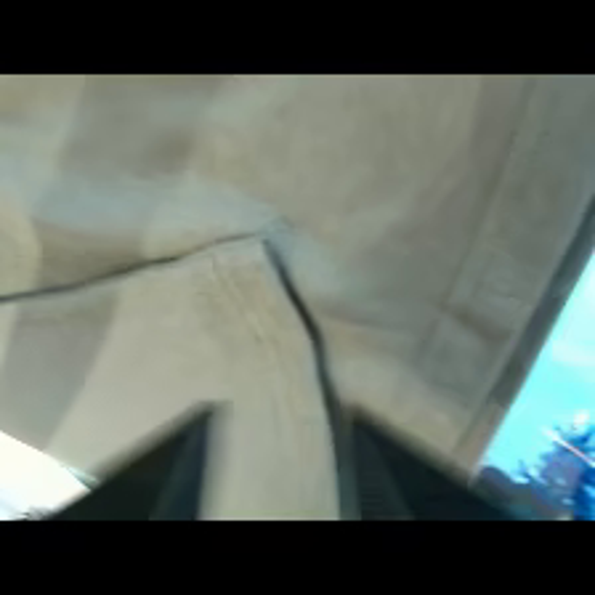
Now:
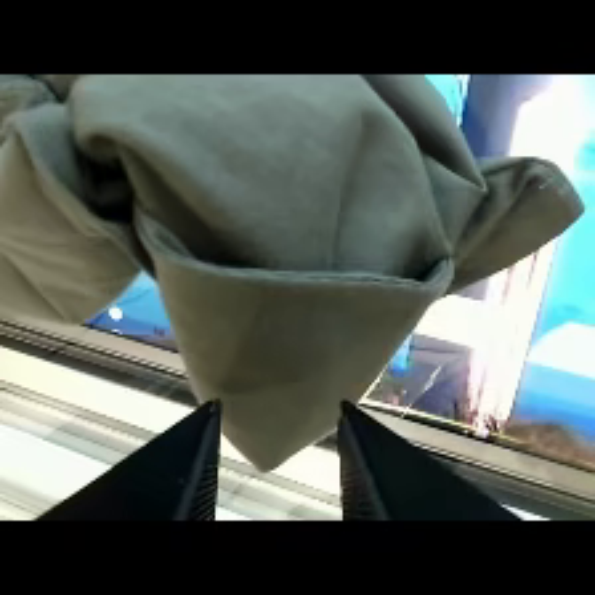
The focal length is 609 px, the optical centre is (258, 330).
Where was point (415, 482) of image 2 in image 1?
on the gripper
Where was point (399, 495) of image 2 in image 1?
on the gripper
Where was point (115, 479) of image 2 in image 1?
on the gripper
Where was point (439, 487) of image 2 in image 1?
on the gripper
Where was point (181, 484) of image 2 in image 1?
on the gripper
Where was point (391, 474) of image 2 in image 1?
on the gripper
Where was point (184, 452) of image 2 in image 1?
on the gripper
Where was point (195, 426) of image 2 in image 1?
on the gripper
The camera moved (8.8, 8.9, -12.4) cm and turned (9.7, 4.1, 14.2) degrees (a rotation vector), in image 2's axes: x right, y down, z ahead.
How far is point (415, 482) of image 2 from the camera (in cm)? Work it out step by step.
Same point in image 1: it moves with the camera, so can't triangulate
Estimated depth: about 13.9 cm
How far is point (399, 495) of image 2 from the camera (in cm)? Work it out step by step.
Same point in image 1: it moves with the camera, so can't triangulate
Estimated depth: about 13.4 cm
